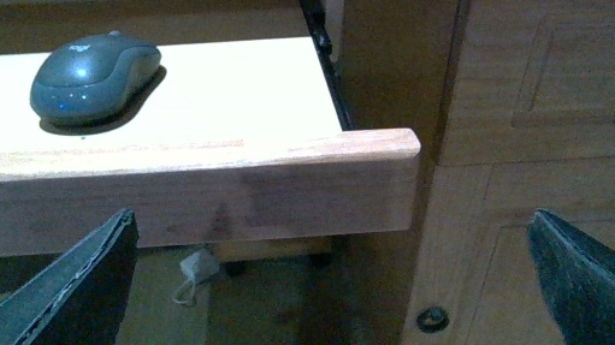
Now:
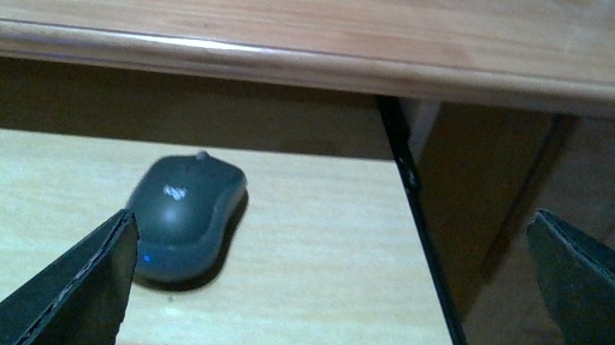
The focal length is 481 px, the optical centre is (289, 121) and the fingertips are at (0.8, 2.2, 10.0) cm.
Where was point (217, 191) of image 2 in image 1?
[122, 48]
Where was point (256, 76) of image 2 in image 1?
out of view
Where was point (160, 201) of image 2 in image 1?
[65, 55]
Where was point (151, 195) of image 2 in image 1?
[58, 54]
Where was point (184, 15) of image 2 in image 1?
out of view
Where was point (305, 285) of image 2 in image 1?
[208, 115]
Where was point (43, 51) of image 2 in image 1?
out of view
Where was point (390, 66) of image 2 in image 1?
out of view
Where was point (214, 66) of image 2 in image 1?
out of view
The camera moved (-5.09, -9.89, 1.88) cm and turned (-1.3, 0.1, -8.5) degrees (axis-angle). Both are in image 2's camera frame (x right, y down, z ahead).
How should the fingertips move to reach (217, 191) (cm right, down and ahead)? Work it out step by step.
In image 1: (122, 48)
Lens distortion: small
With the camera's turn undone = (122, 48) rotated by (1.3, -0.1, 8.5) degrees = (134, 13)
Shift in y = 13 - 191 = -178 px
Pixels from centre = 13 - 121 = -108 px
Depth = (focal length · move down - pixels from centre · move ahead) / shift = (481 · (-9.89) - (-108) · 1.88) / (-178) = (-4757.09 - (-203.04)) / (-178) = -4554.05 / (-178) = 25.6 cm
Right of the camera = (x - centre x) · depth / focal length = (217 - 289) · 25.6 / 481 = -3.8 cm
Down from the camera = (y - centre y) · depth / focal length = (191 - 121) · 25.6 / 481 = 3.7 cm
From the fingertips = (right, down, depth) - fingertips = (-3.8, 3.7, 25.6) - (0.8, 2.2, 10.0) = (-4.6, 1.5, 15.6) cm
Between the fingers? no
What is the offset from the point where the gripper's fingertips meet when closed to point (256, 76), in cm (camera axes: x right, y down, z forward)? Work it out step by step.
In image 1: out of view, so can't triangulate
Depth by eye ≈ 31.0 cm
Right of the camera = (x - centre x) · depth / focal length = (256 - 289) · 31.0 / 481 = -2.1 cm
Down from the camera = (y - centre y) · depth / focal length = (76 - 121) · 31.0 / 481 = -2.9 cm
From the fingertips = (right, down, depth) - fingertips = (-2.1, -2.9, 31.0) - (0.8, 2.2, 10.0) = (-2.9, -5.1, 21.0) cm
Between the fingers? no
